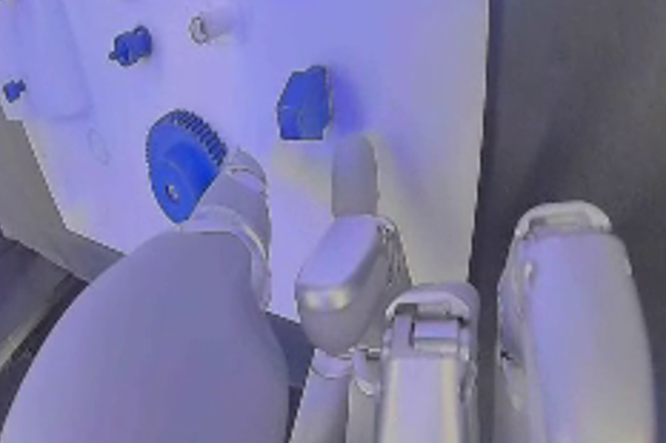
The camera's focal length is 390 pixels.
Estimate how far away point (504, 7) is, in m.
0.097
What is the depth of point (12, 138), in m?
0.375
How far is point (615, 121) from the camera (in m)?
0.092
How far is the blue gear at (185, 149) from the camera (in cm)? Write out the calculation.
Physical span ≈ 4.8 cm
Edges: (154, 194), (205, 121)
Span in pixels = sqrt((205 - 154)^2 + (194 - 121)^2) = 89 px
Distance from the camera = focal length * physical span / span in pixels = 390 * 4.8 / 89 = 21.0 cm
